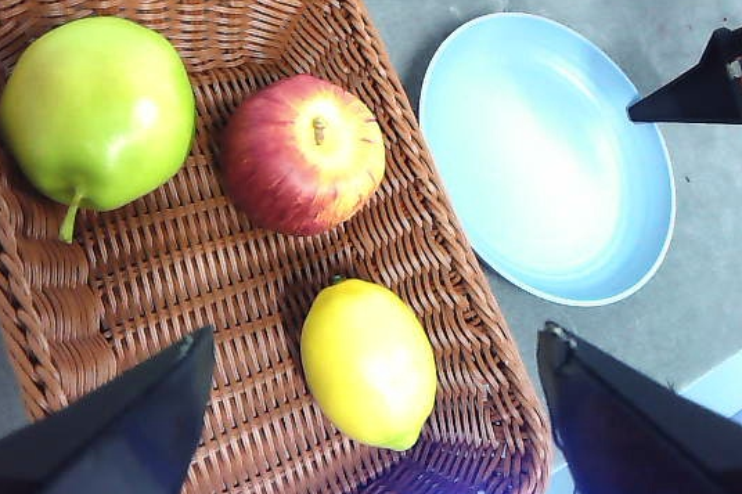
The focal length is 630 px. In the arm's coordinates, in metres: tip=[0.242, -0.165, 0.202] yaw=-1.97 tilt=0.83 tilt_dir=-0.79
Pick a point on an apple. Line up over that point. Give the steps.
Apple: pixel (302, 155)
Where the gripper would land: (224, 417)
Offset right in the image ~ 0.011 m
Offset up in the image ~ 0.100 m
Image right, in the arm's axes = (cos(yaw), sin(yaw)) = (cos(-1.97), sin(-1.97)) = (-0.389, -0.921)
Image up, in the arm's axes = (-sin(yaw), cos(yaw)) = (0.921, -0.389)
Move = offset right * image right + offset up * image up = 0.011 * (-0.389, -0.921) + 0.100 * (0.921, -0.389) = (0.088, -0.049) m
New position = tip + move = (0.242, -0.165) + (0.088, -0.049) = (0.330, -0.214) m
Length of the move = sqrt(0.088**2 + (-0.049)**2) = 0.101 m
Already lined up (within 0.02 m)? 0.101 >= 0.02, so no
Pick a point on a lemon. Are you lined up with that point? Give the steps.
Lemon: pixel (366, 363)
Where the gripper would land: (224, 417)
Offset right in the image ~ 0.048 m
Offset up in the image ~ 0.019 m
Image right, in the arm's axes = (cos(yaw), sin(yaw)) = (cos(-1.97), sin(-1.97)) = (-0.389, -0.921)
Image up, in the arm's axes = (-sin(yaw), cos(yaw)) = (0.921, -0.389)
Move = offset right * image right + offset up * image up = 0.048 * (-0.389, -0.921) + 0.019 * (0.921, -0.389) = (-0.001, -0.052) m
New position = tip + move = (0.242, -0.165) + (-0.001, -0.052) = (0.241, -0.217) m
Length of the move = sqrt((-0.001)**2 + (-0.052)**2) = 0.052 m
Lined up (within 0.02 m)? 0.052 >= 0.02, so no
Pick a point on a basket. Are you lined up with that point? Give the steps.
Basket: pixel (223, 245)
Where the gripper would land: (224, 417)
Offset right in the image ~ -0.009 m
Offset up in the image ~ 0.080 m
Image right, in the arm's axes = (cos(yaw), sin(yaw)) = (cos(-1.97), sin(-1.97)) = (-0.389, -0.921)
Image up, in the arm's axes = (-sin(yaw), cos(yaw)) = (0.921, -0.389)
Move = offset right * image right + offset up * image up = -0.009 * (-0.389, -0.921) + 0.080 * (0.921, -0.389) = (0.077, -0.023) m
New position = tip + move = (0.242, -0.165) + (0.077, -0.023) = (0.319, -0.188) m
Length of the move = sqrt(0.077**2 + (-0.023)**2) = 0.080 m
Lined up (within 0.02 m)? 0.080 >= 0.02, so no
